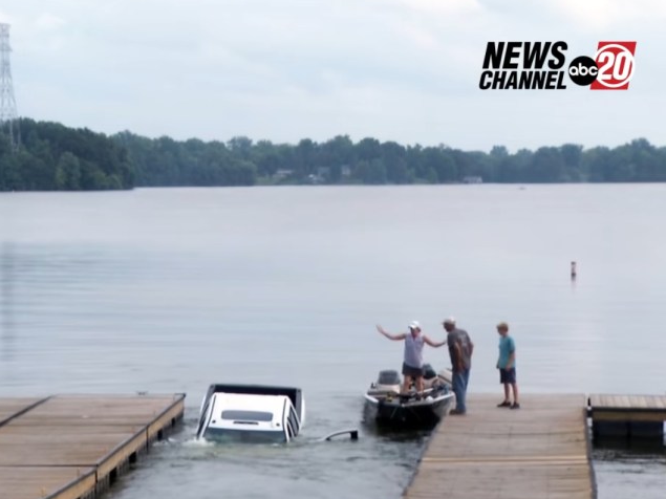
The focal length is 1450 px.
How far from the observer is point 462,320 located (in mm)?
60174

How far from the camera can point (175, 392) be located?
132 feet

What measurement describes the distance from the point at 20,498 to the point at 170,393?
1762 centimetres

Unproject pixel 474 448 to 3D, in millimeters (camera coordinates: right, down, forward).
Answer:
(2619, 3677, 26749)

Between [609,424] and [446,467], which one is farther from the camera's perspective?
[609,424]

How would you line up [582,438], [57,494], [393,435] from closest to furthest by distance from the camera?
1. [57,494]
2. [582,438]
3. [393,435]

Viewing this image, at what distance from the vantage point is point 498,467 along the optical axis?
2502cm

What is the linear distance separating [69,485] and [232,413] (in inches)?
323

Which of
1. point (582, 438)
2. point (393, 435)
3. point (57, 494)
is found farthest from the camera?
point (393, 435)

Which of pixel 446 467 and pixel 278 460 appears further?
pixel 278 460

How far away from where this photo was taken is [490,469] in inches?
979

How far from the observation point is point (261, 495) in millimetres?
27047

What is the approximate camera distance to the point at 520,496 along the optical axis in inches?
891

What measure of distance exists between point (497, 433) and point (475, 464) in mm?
3177

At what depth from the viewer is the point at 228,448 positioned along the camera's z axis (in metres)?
30.4

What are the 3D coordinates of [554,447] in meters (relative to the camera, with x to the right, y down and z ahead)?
(4.10, 3.67, 26.83)

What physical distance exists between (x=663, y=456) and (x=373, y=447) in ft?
20.3

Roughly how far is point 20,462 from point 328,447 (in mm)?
8129

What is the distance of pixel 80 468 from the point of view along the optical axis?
984 inches

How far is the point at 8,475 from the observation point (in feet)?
79.4

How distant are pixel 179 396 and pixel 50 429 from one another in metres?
5.72

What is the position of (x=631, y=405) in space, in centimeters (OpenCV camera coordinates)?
(662, 345, 3206)

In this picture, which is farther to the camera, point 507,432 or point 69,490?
point 507,432
